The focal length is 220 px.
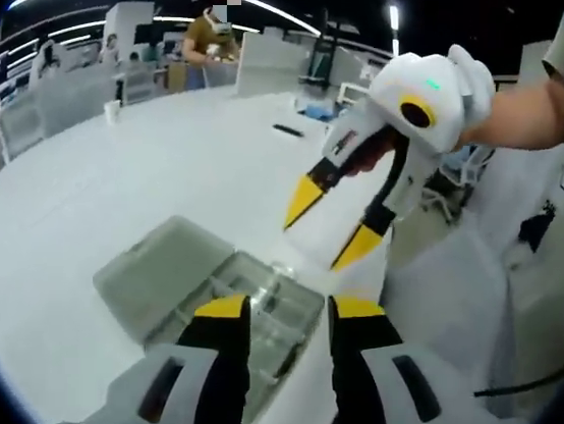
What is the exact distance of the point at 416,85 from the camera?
0.316 ft

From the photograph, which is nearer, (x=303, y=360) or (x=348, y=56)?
(x=303, y=360)

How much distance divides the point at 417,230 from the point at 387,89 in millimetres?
2101

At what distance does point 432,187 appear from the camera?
2360mm

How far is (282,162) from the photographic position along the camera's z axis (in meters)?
0.527

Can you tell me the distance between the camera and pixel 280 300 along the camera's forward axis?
252 millimetres

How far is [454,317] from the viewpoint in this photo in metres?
0.166

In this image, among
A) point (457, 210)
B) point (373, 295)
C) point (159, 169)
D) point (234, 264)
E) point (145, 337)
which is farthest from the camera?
point (457, 210)

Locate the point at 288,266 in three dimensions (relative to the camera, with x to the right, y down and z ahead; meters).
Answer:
(0.009, 0.077, 0.301)

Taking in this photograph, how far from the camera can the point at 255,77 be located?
1.036m

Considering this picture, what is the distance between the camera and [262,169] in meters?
0.483

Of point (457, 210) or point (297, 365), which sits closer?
point (297, 365)

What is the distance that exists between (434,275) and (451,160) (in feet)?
8.099

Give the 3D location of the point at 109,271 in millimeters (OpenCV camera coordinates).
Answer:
(-217, 77, 200)

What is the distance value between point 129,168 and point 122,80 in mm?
2433

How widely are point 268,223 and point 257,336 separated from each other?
0.188 metres

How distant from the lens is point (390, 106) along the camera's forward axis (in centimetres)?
12.8

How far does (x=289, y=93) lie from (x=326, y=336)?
5.101 feet

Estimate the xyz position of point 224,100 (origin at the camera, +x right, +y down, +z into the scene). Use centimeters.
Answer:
(-29.1, -55.6, 95.6)

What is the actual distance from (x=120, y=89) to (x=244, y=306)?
2859mm

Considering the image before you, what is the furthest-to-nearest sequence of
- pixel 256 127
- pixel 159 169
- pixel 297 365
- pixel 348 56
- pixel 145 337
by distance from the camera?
pixel 348 56
pixel 256 127
pixel 159 169
pixel 297 365
pixel 145 337

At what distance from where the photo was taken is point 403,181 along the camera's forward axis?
0.155 metres

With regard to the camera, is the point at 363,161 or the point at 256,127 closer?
the point at 363,161
